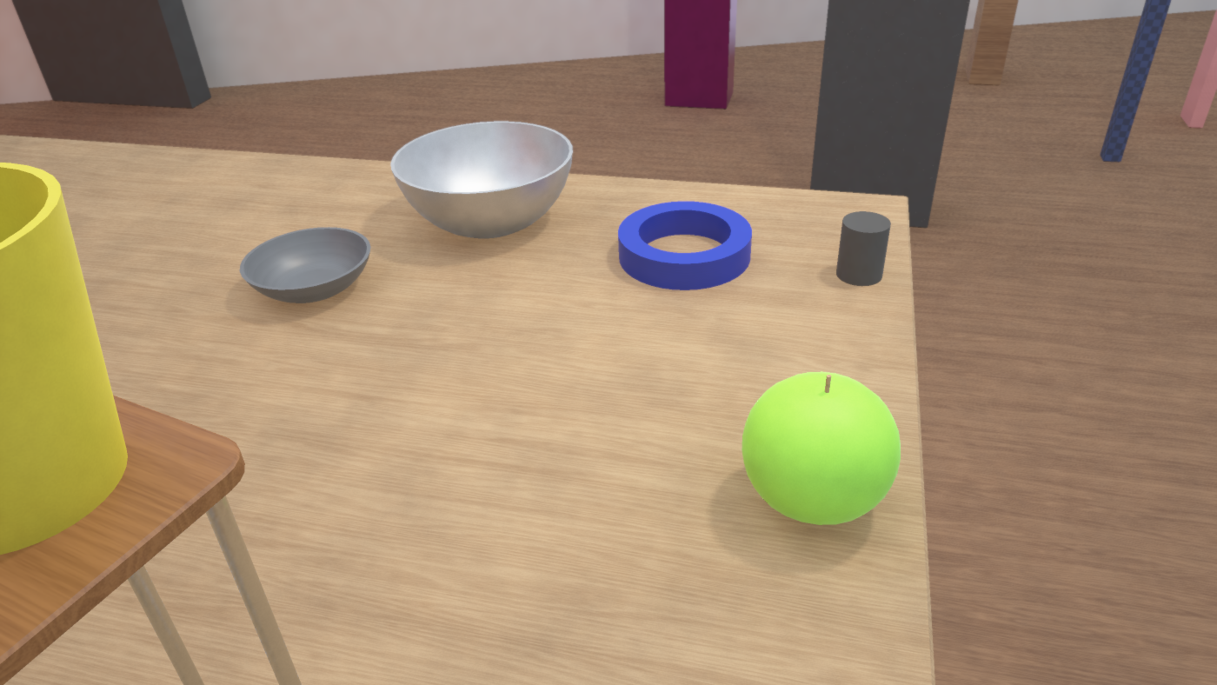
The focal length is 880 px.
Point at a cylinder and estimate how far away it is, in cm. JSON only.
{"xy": [862, 248], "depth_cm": 66.9}
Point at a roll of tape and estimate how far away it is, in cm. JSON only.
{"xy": [684, 265], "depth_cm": 68.0}
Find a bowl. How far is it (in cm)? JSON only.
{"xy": [484, 169], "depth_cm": 84.2}
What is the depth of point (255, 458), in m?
0.549
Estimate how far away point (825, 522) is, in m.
0.460
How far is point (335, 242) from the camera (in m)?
0.743
